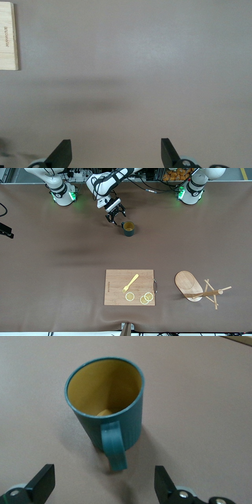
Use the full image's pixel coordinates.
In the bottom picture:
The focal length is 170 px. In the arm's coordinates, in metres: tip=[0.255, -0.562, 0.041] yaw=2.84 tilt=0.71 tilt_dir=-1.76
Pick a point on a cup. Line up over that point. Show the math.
Cup: at (105, 404)
Spot straight below the gripper: (111, 486)
Error right in the picture ≈ -0.007 m
Error up in the picture ≈ 0.112 m
Picture right, in the arm's axes = (cos(yaw), sin(yaw)) = (cos(2.84), sin(2.84)) = (-0.955, 0.297)
Picture up, in the arm's axes = (-sin(yaw), cos(yaw)) = (-0.297, -0.955)
Move = error right · picture right + error up · picture up = -0.007 · (-0.955, 0.297) + 0.112 · (-0.297, -0.955) = (-0.027, -0.109) m
Goal = tip + move = (0.255, -0.562) + (-0.027, -0.109) = (0.228, -0.671) m
Distance to move = √((-0.027)² + (-0.109)²) = 0.112 m
Lined up before moving (within 0.02 m)? 0.112 ≥ 0.02, so no
